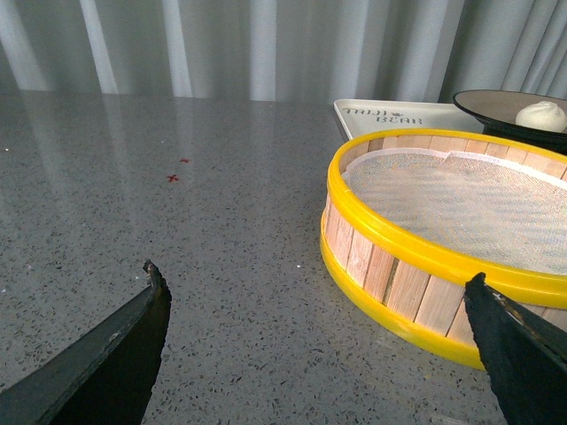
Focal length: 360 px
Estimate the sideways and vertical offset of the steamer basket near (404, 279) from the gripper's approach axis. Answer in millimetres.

Right: 58 mm / down: 57 mm.

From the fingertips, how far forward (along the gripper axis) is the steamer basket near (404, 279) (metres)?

0.075 m.

